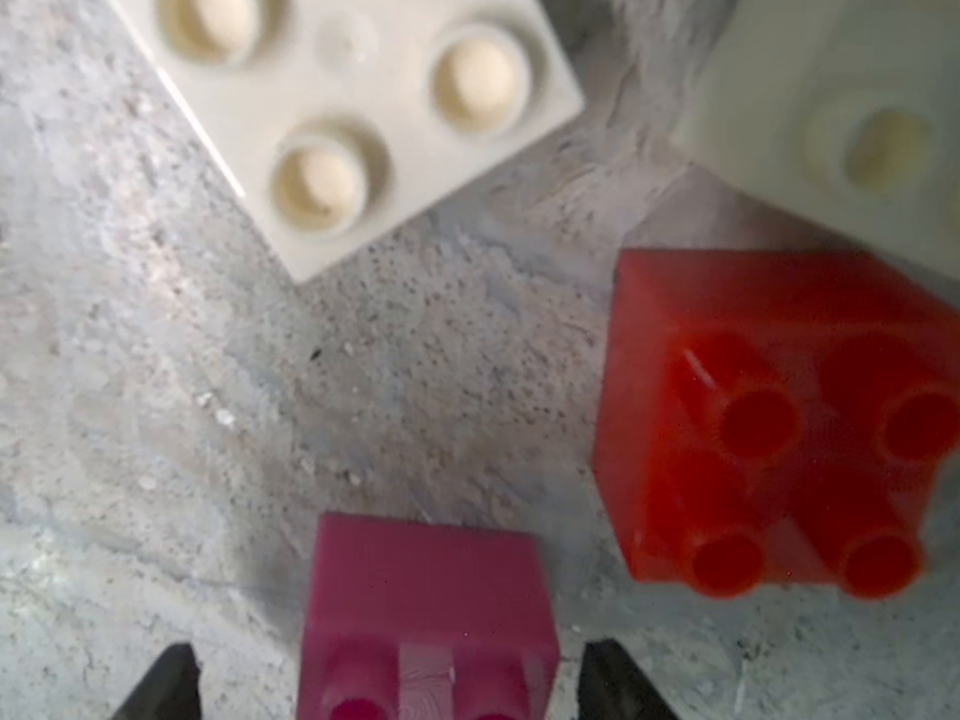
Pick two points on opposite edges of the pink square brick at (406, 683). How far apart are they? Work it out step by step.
Actual span ≈ 3.0 cm
Edges: (302, 672), (548, 699)
Span in pixels = √((548 - 302)² + (699 - 672)²) = 247 px
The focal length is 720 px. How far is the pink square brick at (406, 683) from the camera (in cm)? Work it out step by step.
Distance = focal length × actual span / span in pixels = 720 × 3.0 / 247 = 8.7 cm
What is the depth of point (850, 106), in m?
0.060
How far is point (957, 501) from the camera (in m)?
0.103
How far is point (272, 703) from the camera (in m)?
0.117
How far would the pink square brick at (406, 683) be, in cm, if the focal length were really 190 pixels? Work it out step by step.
Distance = focal length × actual span / span in pixels = 190 × 3.0 / 247 = 2.3 cm
